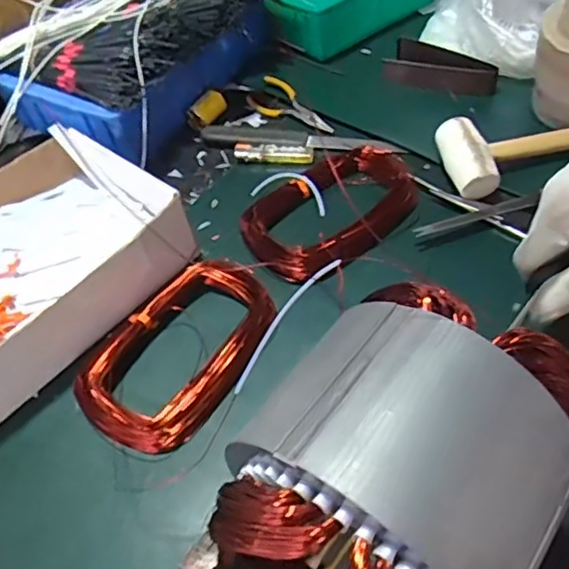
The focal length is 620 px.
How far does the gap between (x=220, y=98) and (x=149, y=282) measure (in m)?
0.289

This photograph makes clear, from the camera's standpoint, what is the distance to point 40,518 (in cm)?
47.5

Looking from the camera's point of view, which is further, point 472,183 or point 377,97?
point 377,97

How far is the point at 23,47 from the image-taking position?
698 mm

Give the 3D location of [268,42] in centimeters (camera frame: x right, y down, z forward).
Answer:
(-2.1, -33.0, 84.2)

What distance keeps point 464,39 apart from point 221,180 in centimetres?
35.9

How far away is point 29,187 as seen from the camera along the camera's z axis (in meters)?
0.634

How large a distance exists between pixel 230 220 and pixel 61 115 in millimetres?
228

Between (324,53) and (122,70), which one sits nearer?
(122,70)

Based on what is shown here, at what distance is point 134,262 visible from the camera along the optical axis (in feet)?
1.784

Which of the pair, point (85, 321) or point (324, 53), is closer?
point (85, 321)

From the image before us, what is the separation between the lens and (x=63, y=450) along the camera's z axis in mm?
502

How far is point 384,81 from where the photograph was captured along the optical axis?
73.9 centimetres

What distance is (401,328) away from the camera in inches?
11.75

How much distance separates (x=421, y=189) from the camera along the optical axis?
2.076ft

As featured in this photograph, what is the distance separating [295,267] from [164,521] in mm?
241

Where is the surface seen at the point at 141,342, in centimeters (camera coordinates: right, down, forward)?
(-12.6, 5.1, 56.0)

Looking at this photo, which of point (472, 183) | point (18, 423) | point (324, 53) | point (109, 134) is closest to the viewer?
point (18, 423)

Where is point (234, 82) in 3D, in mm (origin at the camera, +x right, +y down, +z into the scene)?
(-63, -258, 794)

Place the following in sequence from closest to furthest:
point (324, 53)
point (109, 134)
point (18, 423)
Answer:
point (18, 423)
point (109, 134)
point (324, 53)

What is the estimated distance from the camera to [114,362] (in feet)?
1.783

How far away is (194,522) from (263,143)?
1.346 ft

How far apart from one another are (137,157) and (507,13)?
1.631 feet
